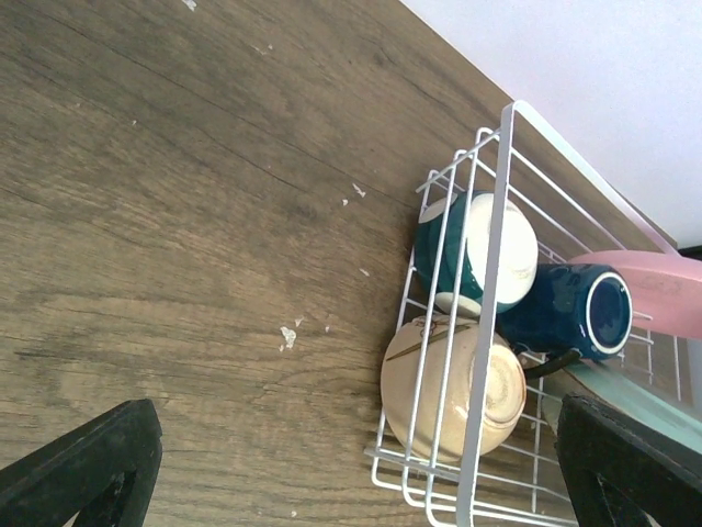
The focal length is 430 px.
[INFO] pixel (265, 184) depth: 315 mm.
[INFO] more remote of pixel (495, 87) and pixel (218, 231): Pixel (495, 87).
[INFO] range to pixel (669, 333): 476 mm.
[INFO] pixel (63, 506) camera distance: 66 mm.
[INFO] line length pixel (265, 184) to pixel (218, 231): 52 mm.
